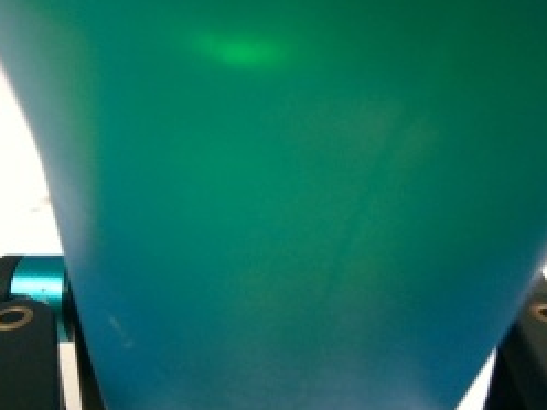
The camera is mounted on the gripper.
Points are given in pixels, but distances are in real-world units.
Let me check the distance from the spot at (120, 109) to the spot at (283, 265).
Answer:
About 0.023 meters
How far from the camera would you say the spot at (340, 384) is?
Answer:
About 0.066 meters
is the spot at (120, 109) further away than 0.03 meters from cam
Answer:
Yes
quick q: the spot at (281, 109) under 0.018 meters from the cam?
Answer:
No
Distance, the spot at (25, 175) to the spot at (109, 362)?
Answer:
About 0.222 meters
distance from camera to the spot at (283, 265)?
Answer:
About 0.052 meters
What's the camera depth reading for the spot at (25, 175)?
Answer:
About 0.257 meters
